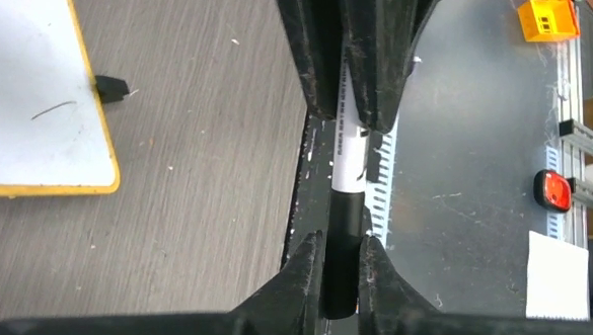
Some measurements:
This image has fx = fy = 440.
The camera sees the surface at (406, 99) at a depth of 59.1 cm.
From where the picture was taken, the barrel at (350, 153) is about 12.6 cm away.
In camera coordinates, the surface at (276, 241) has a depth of 46.0 cm.
